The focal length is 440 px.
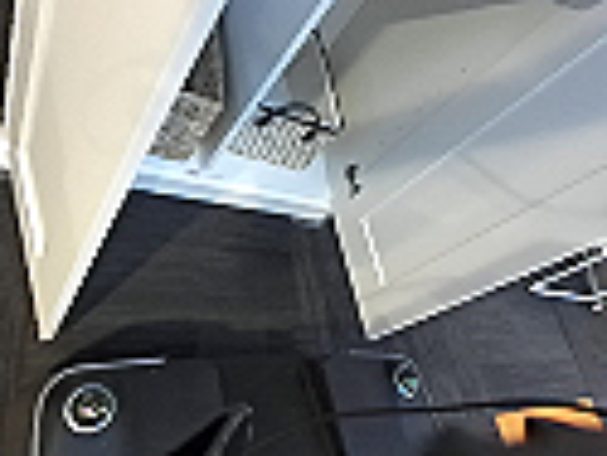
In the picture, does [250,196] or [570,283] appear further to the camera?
[570,283]

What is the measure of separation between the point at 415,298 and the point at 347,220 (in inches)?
11.28

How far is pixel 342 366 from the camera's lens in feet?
2.49

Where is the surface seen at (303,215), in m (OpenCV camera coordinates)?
(0.000, -0.034, 1.235)

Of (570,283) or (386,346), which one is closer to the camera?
(386,346)

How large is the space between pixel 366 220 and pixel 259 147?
318 millimetres

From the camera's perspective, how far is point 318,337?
1093 mm

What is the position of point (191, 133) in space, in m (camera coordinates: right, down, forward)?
(-0.222, -0.188, 0.869)

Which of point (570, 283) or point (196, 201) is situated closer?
point (196, 201)

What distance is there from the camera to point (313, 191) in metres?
1.17

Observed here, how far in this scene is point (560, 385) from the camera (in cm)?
152.2

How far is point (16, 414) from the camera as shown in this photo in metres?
0.68

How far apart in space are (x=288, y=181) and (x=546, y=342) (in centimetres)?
117.9

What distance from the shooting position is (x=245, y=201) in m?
1.12

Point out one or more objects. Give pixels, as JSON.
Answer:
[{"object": "open wardrobe door", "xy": [80, 147]}]

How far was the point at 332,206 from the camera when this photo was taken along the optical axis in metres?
1.20

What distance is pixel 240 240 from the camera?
1103 mm

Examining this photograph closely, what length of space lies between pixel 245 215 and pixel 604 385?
156.2cm
